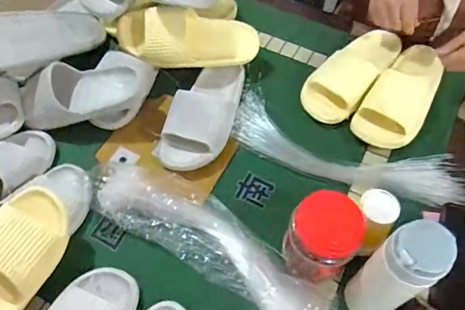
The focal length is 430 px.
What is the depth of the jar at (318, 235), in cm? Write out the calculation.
Edges: (323, 189), (323, 281)
Physical size parallel to the image plane ≈ 12.7 cm
Size in pixels = 281 − 189 = 92 px
Distance = focal length × physical size / size in pixels = 430 × 12.7 / 92 = 59.4 cm
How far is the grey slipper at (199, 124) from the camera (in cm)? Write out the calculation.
Edges: (218, 67), (182, 171)
Physical size parallel to the image plane ≈ 20.2 cm
Size in pixels = √((218 − 182)² + (171 − 67)²) = 110 px
Distance = focal length × physical size / size in pixels = 430 × 20.2 / 110 = 79.0 cm
